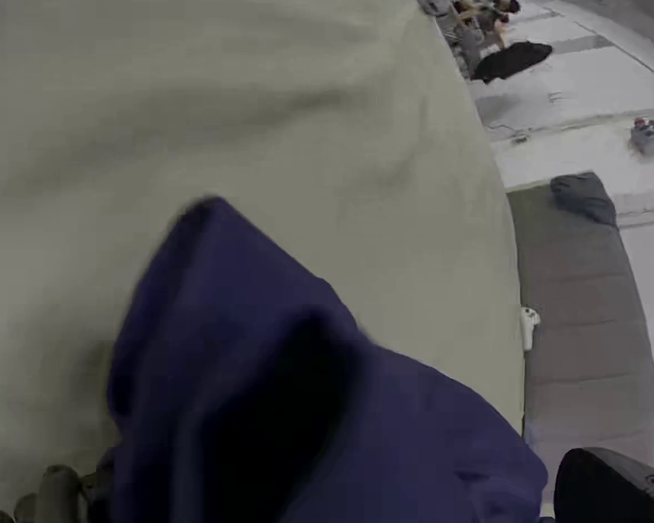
Along the viewing direction, how far away is pixel [541, 172]? Measure in millimetres. No need to be exact. Reply in plain English. Answer: Measured from the camera, pixel [541, 172] is 1876 mm away.
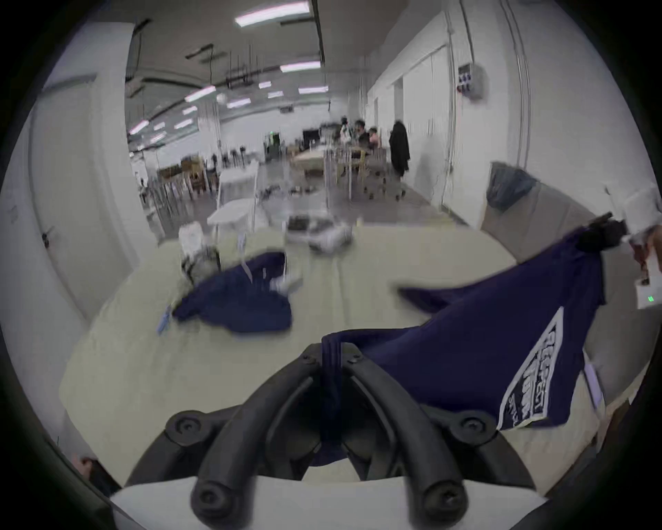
Along the viewing direction, how far away is pixel [338, 291]? Measure in millimetres. No need to be exact. Reply in plain English. Answer: Measured from the camera, pixel [338, 291] is 557 mm away.
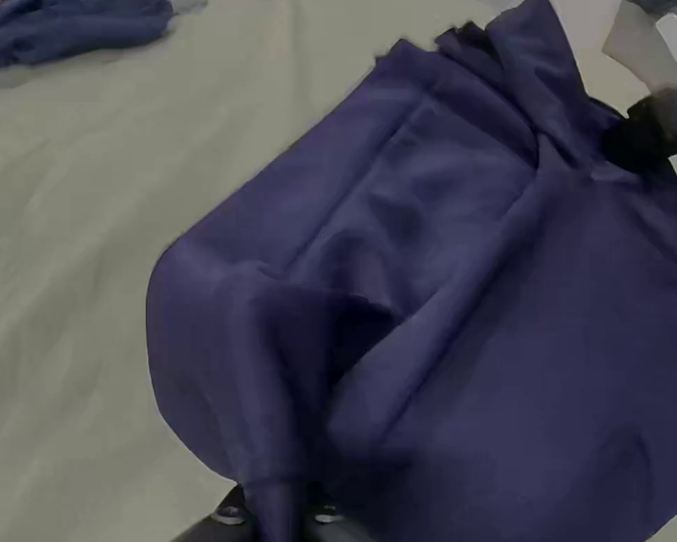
Along the viewing direction, how far away is pixel [101, 80]? Measure in millimetres. No need to be exact. Reply in plain English. Answer: Measured from the camera, pixel [101, 80] is 277 mm away.
